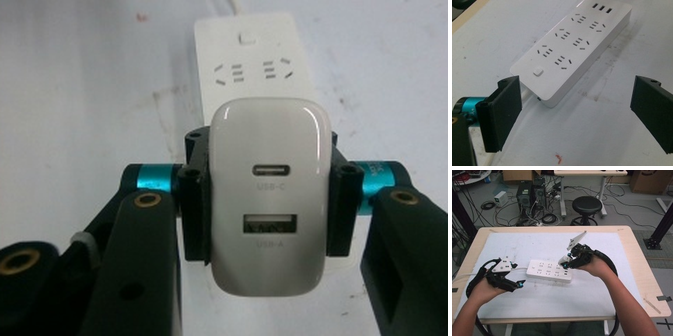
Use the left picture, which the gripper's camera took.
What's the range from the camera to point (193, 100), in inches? 10.4 inches.
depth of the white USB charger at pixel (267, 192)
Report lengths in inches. 3.5 inches.
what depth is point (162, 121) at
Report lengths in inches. 10.1 inches.
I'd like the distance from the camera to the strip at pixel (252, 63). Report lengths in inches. 9.4 inches.
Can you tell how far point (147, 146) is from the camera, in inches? 9.8 inches.
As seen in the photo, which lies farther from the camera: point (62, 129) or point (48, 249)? Point (62, 129).
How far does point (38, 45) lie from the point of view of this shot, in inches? 11.4 inches.
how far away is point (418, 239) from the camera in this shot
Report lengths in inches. 2.4 inches.
